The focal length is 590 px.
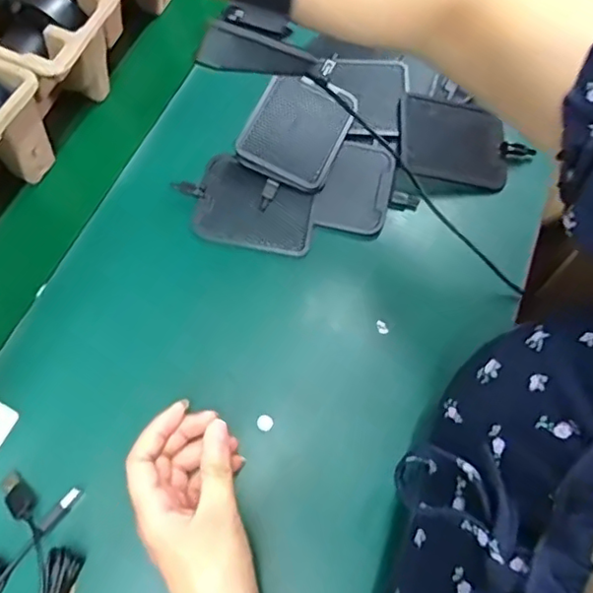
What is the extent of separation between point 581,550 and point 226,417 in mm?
281

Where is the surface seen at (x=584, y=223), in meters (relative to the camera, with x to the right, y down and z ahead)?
(0.130, -0.035, 0.275)

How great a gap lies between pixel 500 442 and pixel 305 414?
20.7 cm

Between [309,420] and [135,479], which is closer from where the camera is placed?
[135,479]

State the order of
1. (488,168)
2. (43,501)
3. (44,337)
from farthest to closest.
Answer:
(488,168)
(44,337)
(43,501)

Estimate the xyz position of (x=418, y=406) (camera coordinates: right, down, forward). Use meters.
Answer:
(0.092, 0.081, 0.478)

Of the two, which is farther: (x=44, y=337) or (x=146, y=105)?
(x=146, y=105)

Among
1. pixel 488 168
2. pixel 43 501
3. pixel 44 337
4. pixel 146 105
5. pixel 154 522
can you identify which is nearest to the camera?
pixel 154 522

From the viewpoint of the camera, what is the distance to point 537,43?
0.997 feet

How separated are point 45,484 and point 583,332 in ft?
1.142

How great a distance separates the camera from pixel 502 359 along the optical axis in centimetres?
30.9

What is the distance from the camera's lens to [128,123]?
56.7cm

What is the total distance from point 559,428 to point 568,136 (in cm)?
13.1

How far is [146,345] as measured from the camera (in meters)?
0.469

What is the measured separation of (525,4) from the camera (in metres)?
0.304

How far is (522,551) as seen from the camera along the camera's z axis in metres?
0.246

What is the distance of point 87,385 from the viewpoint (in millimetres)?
449

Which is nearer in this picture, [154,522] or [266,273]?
[154,522]

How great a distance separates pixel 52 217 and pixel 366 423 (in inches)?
13.62

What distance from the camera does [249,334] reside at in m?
0.484

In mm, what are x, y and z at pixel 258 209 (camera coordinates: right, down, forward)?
(-33, -74, 487)

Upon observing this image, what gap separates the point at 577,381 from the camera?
27.2cm

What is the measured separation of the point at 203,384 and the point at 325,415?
98 mm
